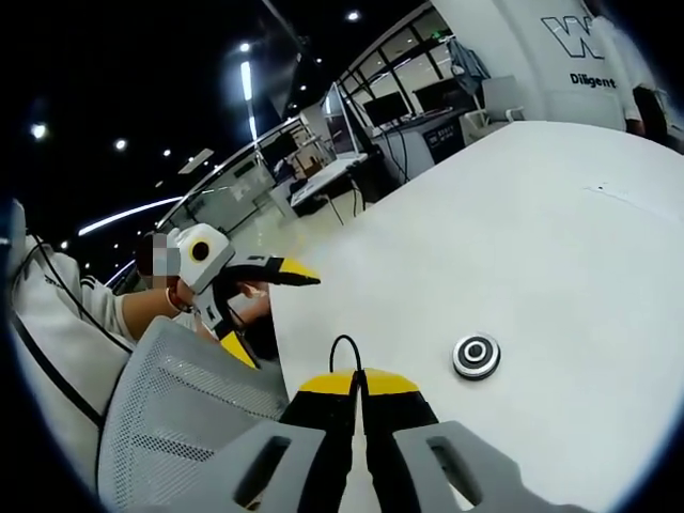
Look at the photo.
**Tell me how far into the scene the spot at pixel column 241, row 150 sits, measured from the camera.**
about 174.0 in

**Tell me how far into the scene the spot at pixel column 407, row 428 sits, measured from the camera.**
about 2.2 in

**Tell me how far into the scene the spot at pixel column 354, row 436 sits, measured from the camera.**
about 6.5 in

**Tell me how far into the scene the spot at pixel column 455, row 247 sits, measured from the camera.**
about 12.0 in

